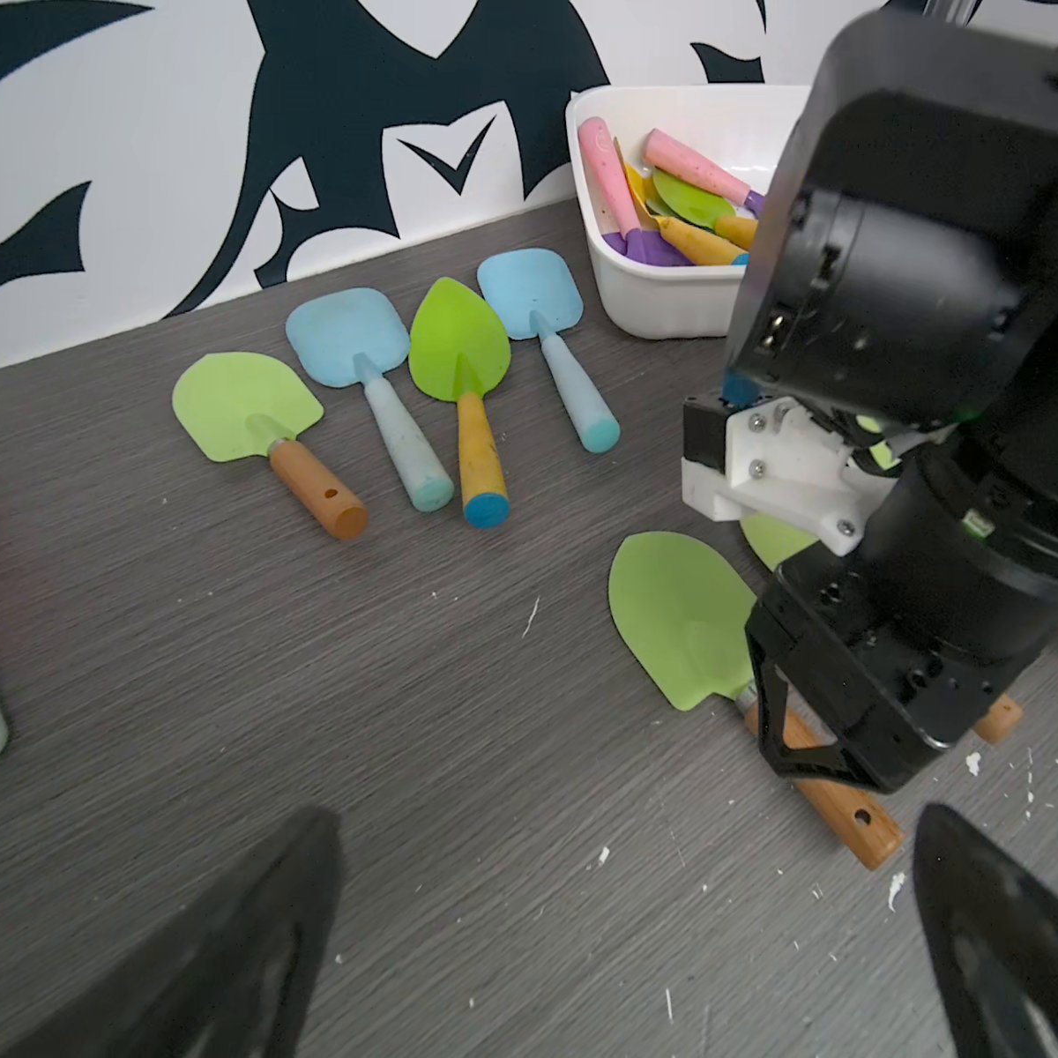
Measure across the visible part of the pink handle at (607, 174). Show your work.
Actual size ≈ 10.0 cm
Endpoints: (587, 119), (630, 234)
Size in the image = sqrt((630 - 587)^2 + (234 - 119)^2) = 123 px
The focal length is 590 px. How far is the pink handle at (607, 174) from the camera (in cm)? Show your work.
Depth = focal length * actual size / size in the image = 590 * 10.0 / 123 = 48.0 cm
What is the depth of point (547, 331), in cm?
43.0
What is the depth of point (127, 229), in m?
0.41
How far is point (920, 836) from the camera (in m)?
0.09
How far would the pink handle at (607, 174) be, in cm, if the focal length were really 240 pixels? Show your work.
Depth = focal length * actual size / size in the image = 240 * 10.0 / 123 = 19.5 cm
